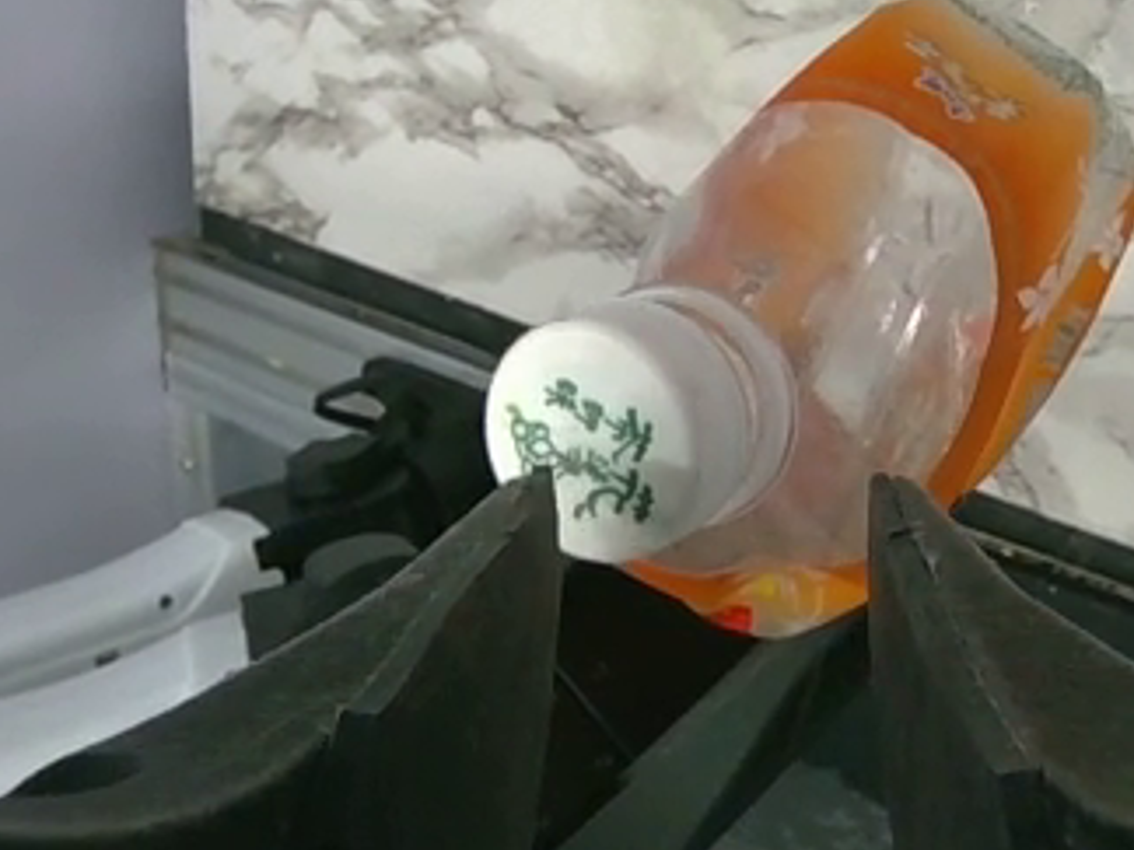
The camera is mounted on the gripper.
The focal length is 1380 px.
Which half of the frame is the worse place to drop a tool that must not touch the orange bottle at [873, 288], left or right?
Right
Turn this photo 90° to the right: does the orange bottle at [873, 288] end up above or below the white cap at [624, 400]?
Below
